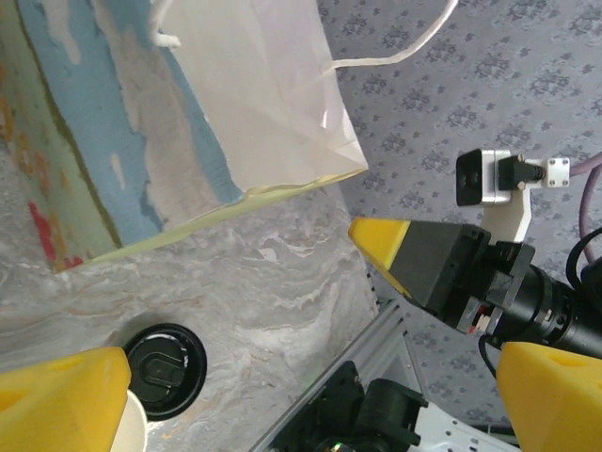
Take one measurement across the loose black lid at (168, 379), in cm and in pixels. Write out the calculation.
True span ~ 9.0 cm
Opposite edges: (161, 324), (174, 416)
Span in pixels = sqrt((174 - 161)**2 + (416 - 324)**2) = 93 px
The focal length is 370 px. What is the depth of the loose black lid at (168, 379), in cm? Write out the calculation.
Depth = focal length * true span / span in pixels = 370 * 9.0 / 93 = 35.8 cm
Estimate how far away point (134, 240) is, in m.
0.221
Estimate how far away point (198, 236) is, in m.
0.448
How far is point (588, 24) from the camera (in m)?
0.503
